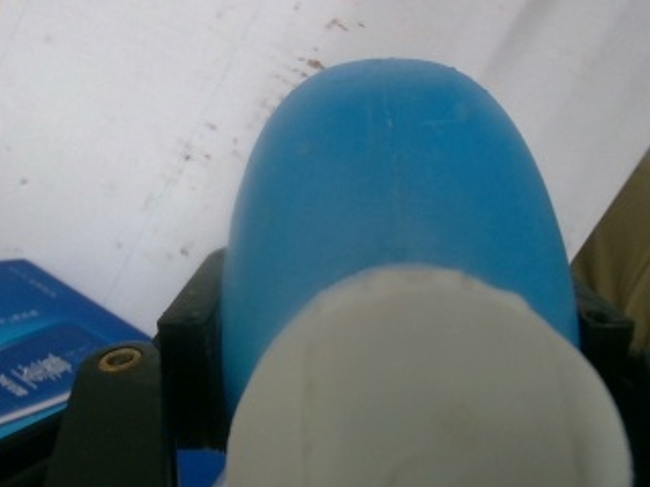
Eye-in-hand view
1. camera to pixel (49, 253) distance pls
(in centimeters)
37.9 cm
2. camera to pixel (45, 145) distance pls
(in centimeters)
37.2 cm
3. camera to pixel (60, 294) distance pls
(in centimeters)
35.8 cm
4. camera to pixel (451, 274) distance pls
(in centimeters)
7.1 cm
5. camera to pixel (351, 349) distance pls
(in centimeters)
6.2 cm
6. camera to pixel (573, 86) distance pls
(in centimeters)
31.3 cm
